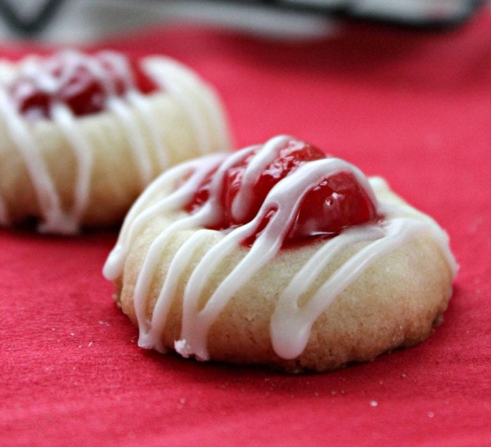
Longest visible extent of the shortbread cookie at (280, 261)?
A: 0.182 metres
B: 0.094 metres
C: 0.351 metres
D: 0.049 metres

D

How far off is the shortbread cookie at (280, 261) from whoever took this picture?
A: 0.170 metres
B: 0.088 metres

A

